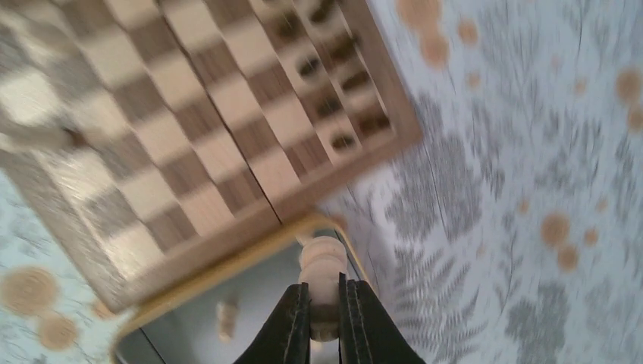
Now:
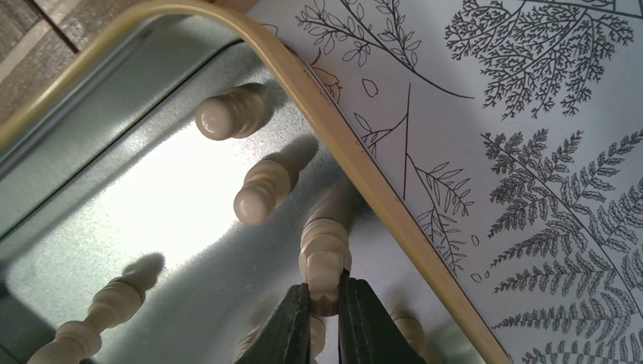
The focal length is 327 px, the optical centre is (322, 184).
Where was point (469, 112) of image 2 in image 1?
[390, 239]
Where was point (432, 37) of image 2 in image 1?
[380, 212]
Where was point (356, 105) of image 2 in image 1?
[352, 232]
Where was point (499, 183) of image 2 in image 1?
[398, 265]
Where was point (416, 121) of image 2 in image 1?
[372, 240]
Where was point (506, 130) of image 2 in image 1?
[401, 246]
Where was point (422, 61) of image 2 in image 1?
[376, 220]
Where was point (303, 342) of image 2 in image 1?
on the gripper
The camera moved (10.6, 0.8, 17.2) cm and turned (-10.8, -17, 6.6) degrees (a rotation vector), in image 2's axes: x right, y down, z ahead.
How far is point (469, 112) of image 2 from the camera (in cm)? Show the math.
Match in image 1: (390, 239)
Lens distortion: small
Corrected for the turn = (390, 239) rotated by (10.8, 17, -6.6) degrees = (503, 164)
Shift in y = 164 - 112 = 52 px
Pixels from centre = 164 - 184 = -20 px
Depth = (focal length * move down - pixels from centre * move ahead) / shift = (327 * 0.8 - (-20) * 17.2) / 52 = (261.6 - (-344)) / 52 = 605.6 / 52 = 11.6 cm
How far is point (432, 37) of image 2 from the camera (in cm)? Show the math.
Match in image 1: (380, 212)
Lens distortion: small
Corrected for the turn = (380, 212) rotated by (10.8, 17, -6.6) degrees = (489, 136)
Shift in y = 136 - 37 = 99 px
Pixels from centre = 136 - 184 = -48 px
Depth = (focal length * move down - pixels from centre * move ahead) / shift = (327 * 0.8 - (-48) * 17.2) / 99 = (261.6 - (-825.6)) / 99 = 1087.2 / 99 = 11.0 cm
